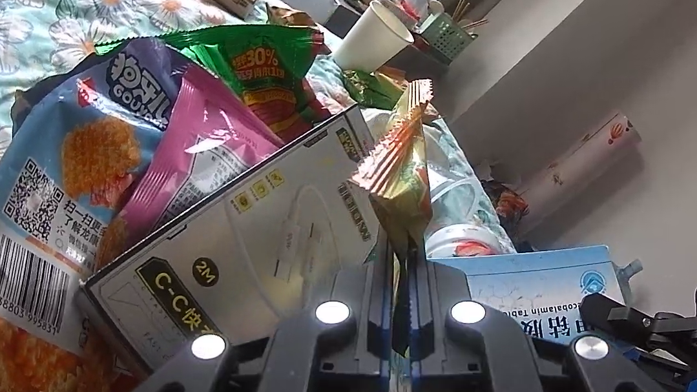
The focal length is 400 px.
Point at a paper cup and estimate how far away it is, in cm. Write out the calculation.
Location: (379, 35)
Opposite edges: (352, 28), (390, 58)
Size in the image = √((390 - 352)² + (58 - 28)²) = 48 px
Actual size ≈ 6.0 cm
Depth = focal length × actual size / size in the image = 400 × 6.0 / 48 = 50.0 cm
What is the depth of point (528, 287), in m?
0.22
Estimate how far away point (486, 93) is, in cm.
150.2
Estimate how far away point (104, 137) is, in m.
0.12
